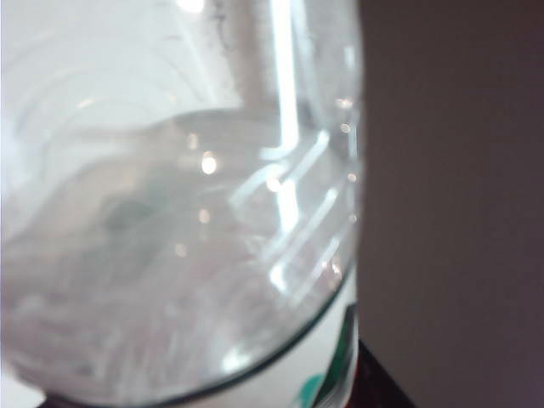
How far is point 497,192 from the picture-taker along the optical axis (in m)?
0.32

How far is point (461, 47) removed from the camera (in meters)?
0.34

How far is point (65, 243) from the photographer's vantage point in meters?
0.30

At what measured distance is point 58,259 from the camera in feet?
0.97

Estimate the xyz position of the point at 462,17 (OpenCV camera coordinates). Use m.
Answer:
(0.164, -0.164, 0.343)

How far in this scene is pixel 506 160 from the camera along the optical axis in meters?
0.32

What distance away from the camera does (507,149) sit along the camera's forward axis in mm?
322

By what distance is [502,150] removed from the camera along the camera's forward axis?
0.32m

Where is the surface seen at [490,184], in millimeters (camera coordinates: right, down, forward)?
(177, -16, 322)

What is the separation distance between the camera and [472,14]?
0.34 metres

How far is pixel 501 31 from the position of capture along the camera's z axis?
13.20 inches
